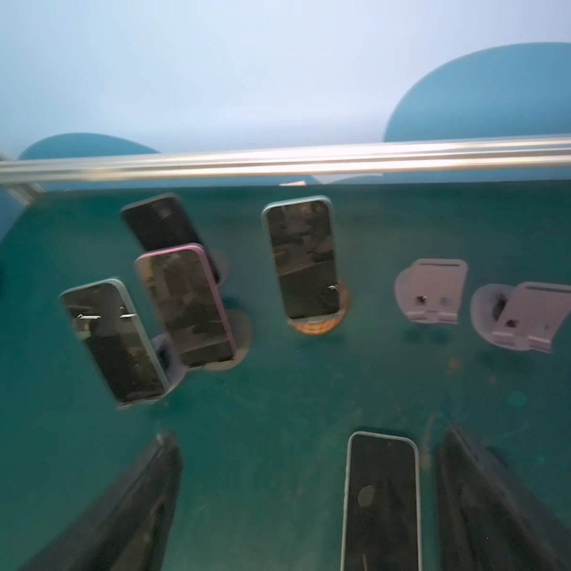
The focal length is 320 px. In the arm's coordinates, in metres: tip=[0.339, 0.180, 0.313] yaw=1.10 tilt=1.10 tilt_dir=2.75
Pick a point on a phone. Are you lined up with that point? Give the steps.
Phone: pixel (383, 542)
Where the gripper would land if lowered vertically: (349, 493)
Error right in the picture ≈ 0.029 m
Error up in the picture ≈ -0.037 m
Picture right, in the arm's axes = (cos(yaw), sin(yaw)) = (cos(1.10), sin(1.10)) = (0.454, 0.891)
Picture up, in the arm's axes = (-sin(yaw), cos(yaw)) = (-0.891, 0.454)
Move = error right × picture right + error up × picture up = 0.029 × (0.454, 0.891) + (-0.037) × (-0.891, 0.454) = (0.046, 0.009) m
Goal = tip + move = (0.339, 0.180) + (0.046, 0.009) = (0.385, 0.189) m
Length of the move = √(0.046² + 0.009²) = 0.047 m
Lined up (within 0.02 m)? 0.047 ≥ 0.02, so no
